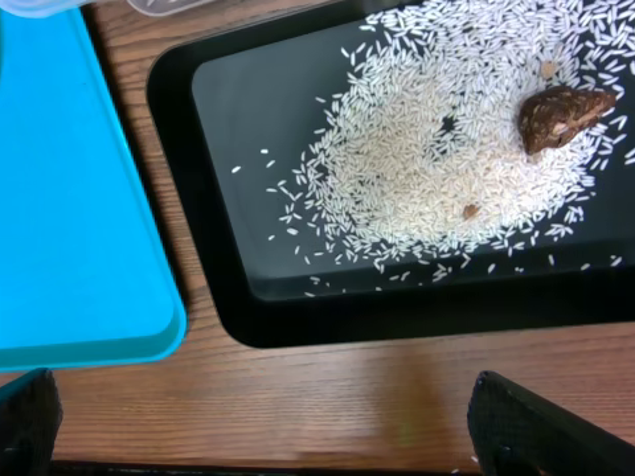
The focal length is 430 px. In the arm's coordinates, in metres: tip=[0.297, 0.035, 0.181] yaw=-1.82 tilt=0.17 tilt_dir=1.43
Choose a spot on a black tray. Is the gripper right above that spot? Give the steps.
Black tray: pixel (270, 316)
Going straight down, the gripper lands at: (317, 163)
Offset right in the image ≈ -0.026 m
Offset up in the image ≈ -0.110 m
Image right, in the arm's axes = (cos(yaw), sin(yaw)) = (cos(-1.82), sin(-1.82)) = (-0.247, -0.969)
Image up, in the arm's axes = (-sin(yaw), cos(yaw)) = (0.969, -0.247)
Move = offset right * image right + offset up * image up = -0.026 * (-0.247, -0.969) + (-0.110) * (0.969, -0.247) = (-0.100, 0.052) m
Target = tip + move = (0.297, 0.035) + (-0.100, 0.052) = (0.197, 0.087) m
Length of the move = sqrt((-0.100)^2 + 0.052^2) = 0.113 m
Lined up (within 0.02 m)? 0.113 >= 0.02, so no
